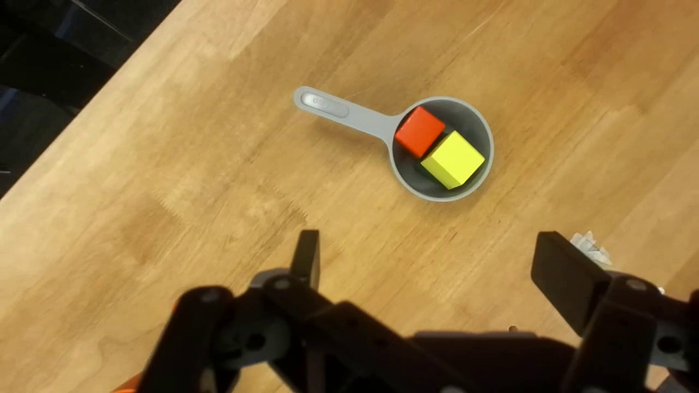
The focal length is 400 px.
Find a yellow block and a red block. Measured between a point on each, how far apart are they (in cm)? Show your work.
Yellow block: at (452, 159), depth ≈ 31.9 cm
Red block: at (420, 131), depth ≈ 32.3 cm
Offset in the image plane ≈ 3.4 cm
Depth offset = 32.3 - 31.9 = 0.4 cm
Distance = sqrt(offset in the image plane^2 + depth offset^2) = sqrt(3.4^2 + 0.4^2) = 3.4 cm
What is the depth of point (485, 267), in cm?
39.3
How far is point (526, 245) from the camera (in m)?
0.393
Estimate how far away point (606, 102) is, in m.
0.390
